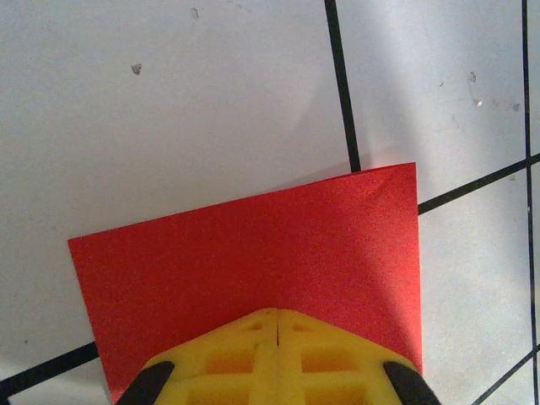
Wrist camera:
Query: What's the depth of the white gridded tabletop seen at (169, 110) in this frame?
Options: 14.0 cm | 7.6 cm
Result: 7.6 cm
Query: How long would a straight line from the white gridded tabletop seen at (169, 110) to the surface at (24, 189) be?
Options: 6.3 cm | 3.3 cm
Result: 3.3 cm
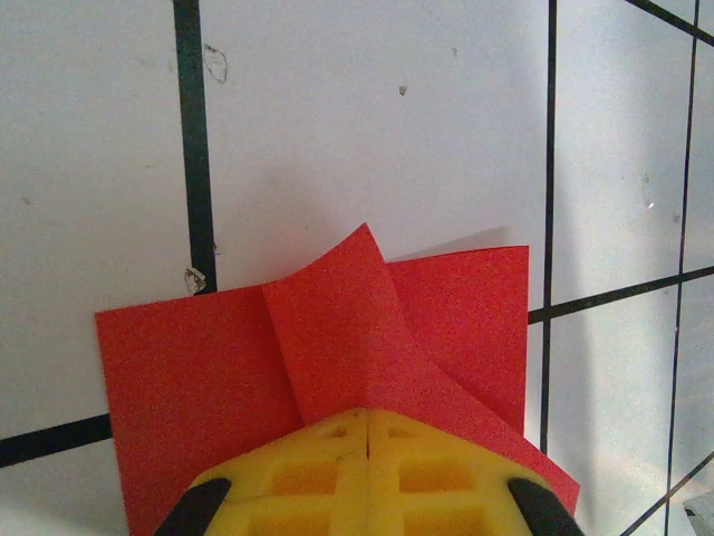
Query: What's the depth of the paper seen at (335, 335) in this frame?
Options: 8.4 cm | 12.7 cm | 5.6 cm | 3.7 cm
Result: 8.4 cm
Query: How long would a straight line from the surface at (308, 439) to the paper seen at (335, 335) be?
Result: 1.9 cm.
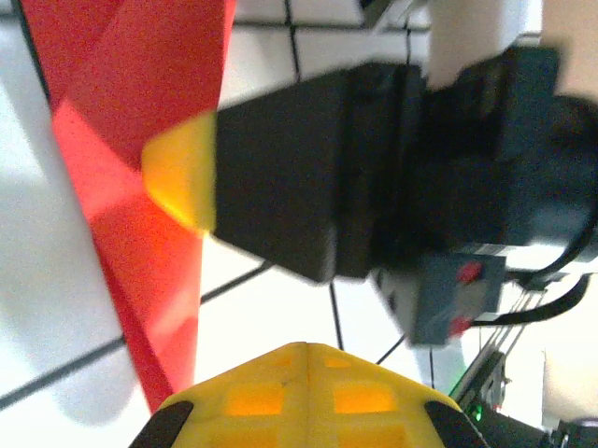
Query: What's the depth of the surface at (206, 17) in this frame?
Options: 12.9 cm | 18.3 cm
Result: 12.9 cm
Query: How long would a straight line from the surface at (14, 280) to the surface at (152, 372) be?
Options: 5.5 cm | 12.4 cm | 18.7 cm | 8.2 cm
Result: 5.5 cm
